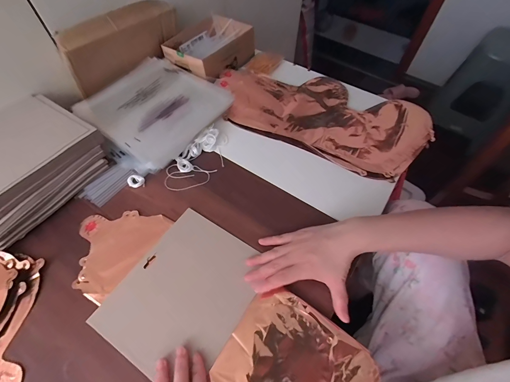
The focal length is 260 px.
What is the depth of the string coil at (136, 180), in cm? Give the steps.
Endpoints: (126, 181), (145, 181)
Real size ≈ 3.2 cm
Size in the image = 145 - 126 = 19 px
Distance = focal length · real size / size in the image = 260 · 3.2 / 19 = 43.8 cm
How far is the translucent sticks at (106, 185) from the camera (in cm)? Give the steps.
Endpoints: (77, 196), (134, 172)
Real size ≈ 10.5 cm
Size in the image = √((134 - 77)² + (196 - 172)²) = 62 px
Distance = focal length · real size / size in the image = 260 · 10.5 / 62 = 44.0 cm
